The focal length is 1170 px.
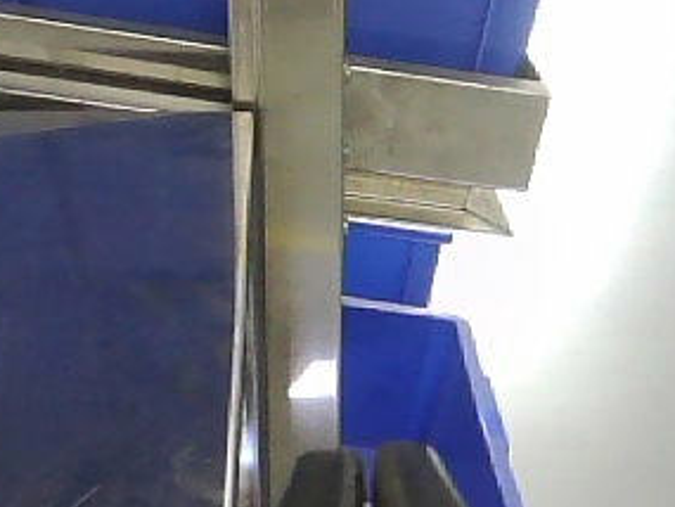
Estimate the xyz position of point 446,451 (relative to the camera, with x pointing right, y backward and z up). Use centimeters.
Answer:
(11.3, -121.9, -20.6)

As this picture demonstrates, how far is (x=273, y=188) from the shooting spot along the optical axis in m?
0.691

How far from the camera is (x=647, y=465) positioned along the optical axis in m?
1.683

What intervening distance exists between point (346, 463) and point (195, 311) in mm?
355

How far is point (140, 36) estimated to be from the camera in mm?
690

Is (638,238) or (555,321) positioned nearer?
(555,321)

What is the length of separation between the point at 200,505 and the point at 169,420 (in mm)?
47

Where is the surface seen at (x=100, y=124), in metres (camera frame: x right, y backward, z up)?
(-0.129, -0.644, 0.071)

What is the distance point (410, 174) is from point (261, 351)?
0.485 ft

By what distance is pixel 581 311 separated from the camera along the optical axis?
207.9 centimetres

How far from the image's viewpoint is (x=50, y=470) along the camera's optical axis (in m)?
0.369

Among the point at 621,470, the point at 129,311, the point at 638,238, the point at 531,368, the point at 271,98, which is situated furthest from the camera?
the point at 638,238

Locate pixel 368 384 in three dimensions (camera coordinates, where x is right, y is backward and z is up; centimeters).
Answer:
(3.4, -129.7, -14.6)

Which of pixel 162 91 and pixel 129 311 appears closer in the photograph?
pixel 129 311

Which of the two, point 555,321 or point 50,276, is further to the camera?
point 555,321

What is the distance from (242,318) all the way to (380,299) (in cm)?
91.1

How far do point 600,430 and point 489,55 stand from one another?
3.651 ft

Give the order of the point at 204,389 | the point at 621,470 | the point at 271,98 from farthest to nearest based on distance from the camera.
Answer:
1. the point at 621,470
2. the point at 271,98
3. the point at 204,389

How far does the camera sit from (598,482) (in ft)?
5.419

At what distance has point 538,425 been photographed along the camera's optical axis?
5.820ft

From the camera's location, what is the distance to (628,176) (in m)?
2.632

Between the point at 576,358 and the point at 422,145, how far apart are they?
1272mm

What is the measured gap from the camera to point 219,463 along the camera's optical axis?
0.376 metres
